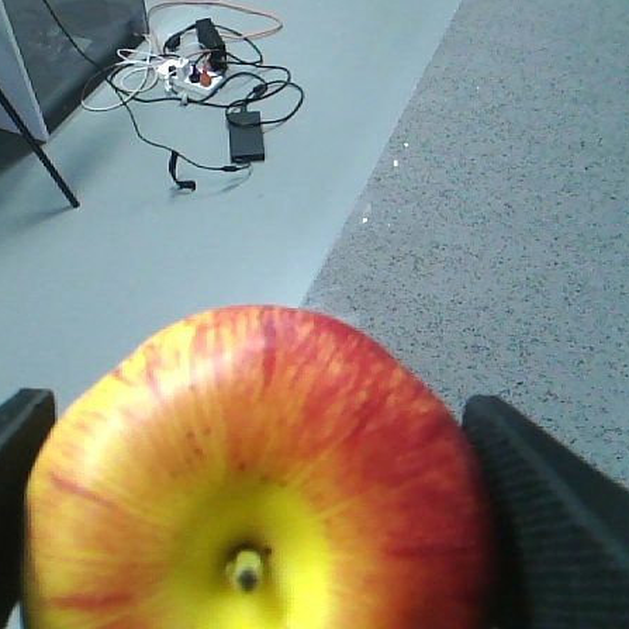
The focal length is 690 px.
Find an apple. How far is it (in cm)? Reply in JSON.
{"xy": [259, 474], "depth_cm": 9.4}
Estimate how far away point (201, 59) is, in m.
2.30
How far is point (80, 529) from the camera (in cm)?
9.1
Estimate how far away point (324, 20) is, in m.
2.50
